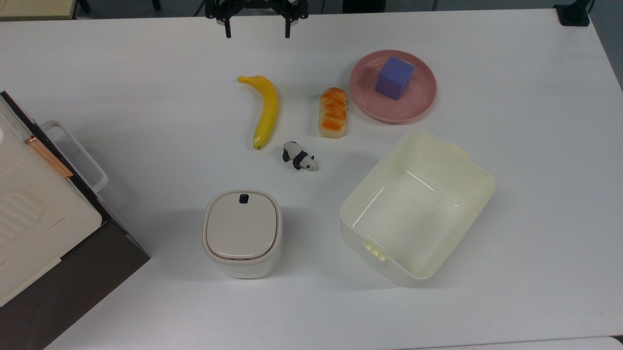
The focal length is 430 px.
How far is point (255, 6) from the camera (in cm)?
62.8
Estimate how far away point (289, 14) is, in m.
0.65
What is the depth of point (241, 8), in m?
0.62
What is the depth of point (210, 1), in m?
0.61
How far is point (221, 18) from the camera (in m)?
0.64
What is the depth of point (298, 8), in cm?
65.1
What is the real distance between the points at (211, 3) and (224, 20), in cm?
3.5
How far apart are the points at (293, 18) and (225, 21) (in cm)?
10.3
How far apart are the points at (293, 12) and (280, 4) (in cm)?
3.1
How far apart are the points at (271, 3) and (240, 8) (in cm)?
4.5
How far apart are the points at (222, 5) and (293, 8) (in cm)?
10.6
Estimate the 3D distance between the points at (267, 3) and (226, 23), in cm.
7.8
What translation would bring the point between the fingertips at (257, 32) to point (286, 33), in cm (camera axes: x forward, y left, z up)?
-0.9, -4.7, -0.4
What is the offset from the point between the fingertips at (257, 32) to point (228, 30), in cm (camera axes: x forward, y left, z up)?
-2.4, 4.2, -0.6
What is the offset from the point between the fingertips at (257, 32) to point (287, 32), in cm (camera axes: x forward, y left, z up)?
-0.8, -4.9, -0.4
